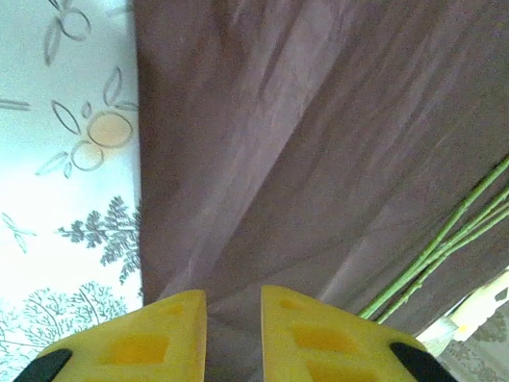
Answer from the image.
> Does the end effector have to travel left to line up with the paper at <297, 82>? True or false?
False
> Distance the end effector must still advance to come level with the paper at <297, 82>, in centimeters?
The forward distance from the fingertips along the gripper's axis to the paper at <297, 82> is 6.6 centimetres.
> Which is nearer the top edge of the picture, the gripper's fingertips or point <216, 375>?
The gripper's fingertips are nearer the top of the picture than point <216, 375>.
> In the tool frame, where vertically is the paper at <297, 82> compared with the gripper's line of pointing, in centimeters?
To line the gripper up with the paper at <297, 82> in its own frame, it must move 4.1 centimetres up.
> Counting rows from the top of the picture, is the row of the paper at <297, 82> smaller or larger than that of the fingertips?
The row number is smaller for the paper at <297, 82>.
